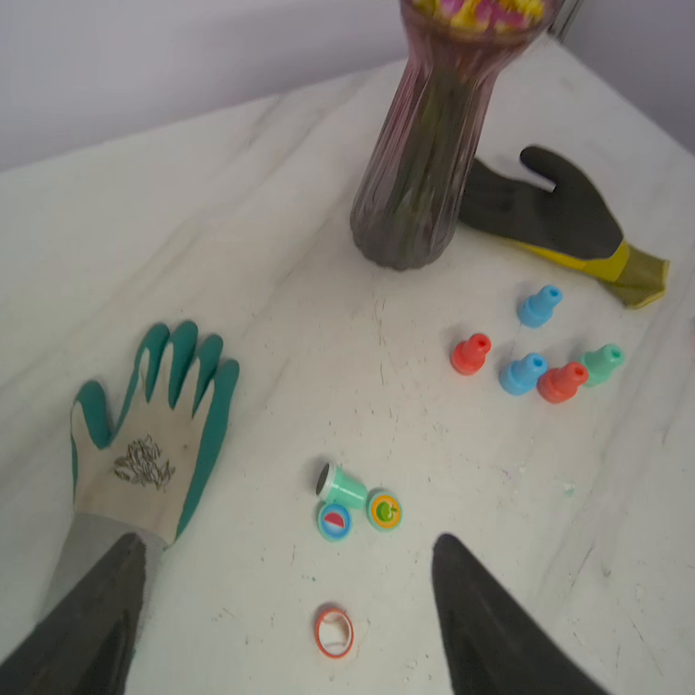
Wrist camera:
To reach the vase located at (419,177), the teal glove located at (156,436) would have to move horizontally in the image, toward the right.
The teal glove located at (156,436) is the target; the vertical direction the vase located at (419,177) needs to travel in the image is down.
